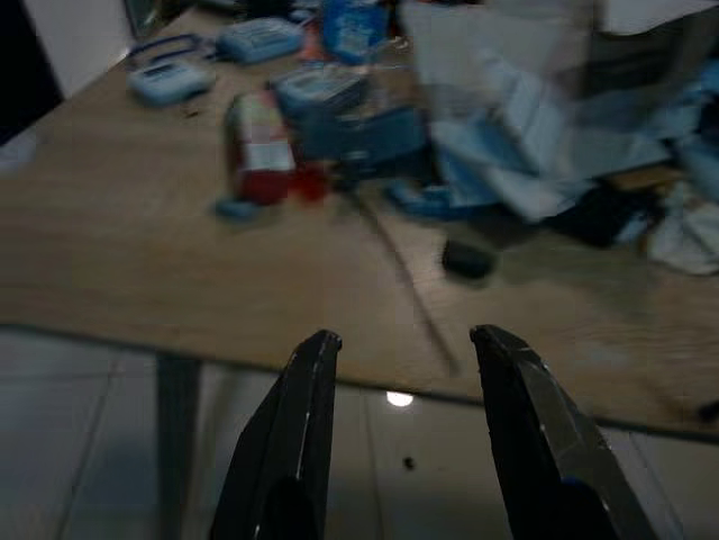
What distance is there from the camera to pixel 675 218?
347 mm

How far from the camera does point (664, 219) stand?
0.34 m

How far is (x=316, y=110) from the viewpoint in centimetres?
38.1

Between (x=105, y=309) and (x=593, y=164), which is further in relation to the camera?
(x=593, y=164)

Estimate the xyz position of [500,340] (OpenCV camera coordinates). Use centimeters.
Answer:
(2.8, 1.5, 9.6)

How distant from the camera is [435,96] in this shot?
349mm

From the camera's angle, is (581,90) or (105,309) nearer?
(105,309)

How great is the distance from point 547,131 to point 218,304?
0.838ft

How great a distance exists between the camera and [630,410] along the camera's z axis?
250mm

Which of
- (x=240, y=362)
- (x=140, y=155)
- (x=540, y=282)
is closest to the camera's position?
(x=240, y=362)

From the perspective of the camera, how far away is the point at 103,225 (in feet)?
1.03

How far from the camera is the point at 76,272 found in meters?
0.28

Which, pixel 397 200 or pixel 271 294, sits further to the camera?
pixel 397 200

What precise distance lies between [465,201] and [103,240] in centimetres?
24.4

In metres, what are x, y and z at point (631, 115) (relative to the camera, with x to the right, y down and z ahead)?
(0.195, -0.112, 0.336)

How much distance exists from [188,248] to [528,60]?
28.5cm

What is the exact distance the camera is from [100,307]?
0.863 ft

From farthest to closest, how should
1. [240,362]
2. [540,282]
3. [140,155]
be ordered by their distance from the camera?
[140,155], [540,282], [240,362]

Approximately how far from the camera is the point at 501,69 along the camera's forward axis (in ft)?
1.09

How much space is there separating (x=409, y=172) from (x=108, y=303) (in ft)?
0.75

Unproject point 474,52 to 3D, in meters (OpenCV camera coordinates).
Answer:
(0.082, -0.163, 0.346)

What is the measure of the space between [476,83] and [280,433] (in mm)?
325

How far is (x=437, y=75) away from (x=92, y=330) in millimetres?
290
